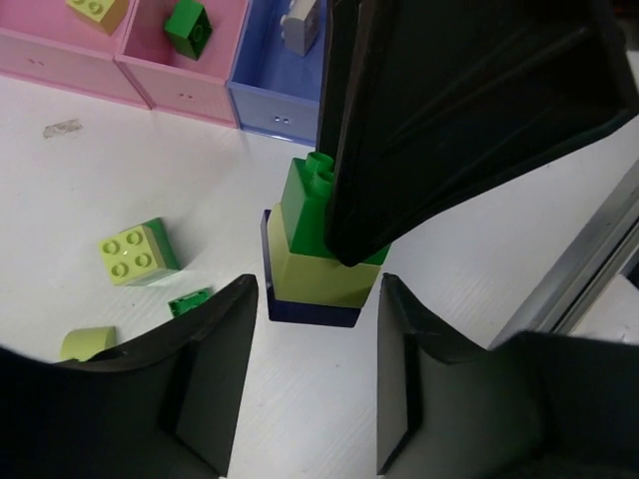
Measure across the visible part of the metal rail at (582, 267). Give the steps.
Physical size ≈ 4.4 cm
Edges: (563, 252), (605, 285)
Apparent size = sqrt((605 - 563)^2 + (285 - 252)^2) = 53 px
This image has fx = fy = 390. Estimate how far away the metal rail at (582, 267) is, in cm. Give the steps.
Distance = focal length * physical size / apparent size = 390 * 4.4 / 53 = 32.4 cm
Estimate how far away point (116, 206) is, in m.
0.32
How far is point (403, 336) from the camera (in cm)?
9.1
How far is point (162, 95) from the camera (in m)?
0.30
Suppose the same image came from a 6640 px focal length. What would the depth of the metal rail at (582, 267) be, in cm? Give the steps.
Distance = focal length * physical size / apparent size = 6640 * 4.4 / 53 = 551.2 cm
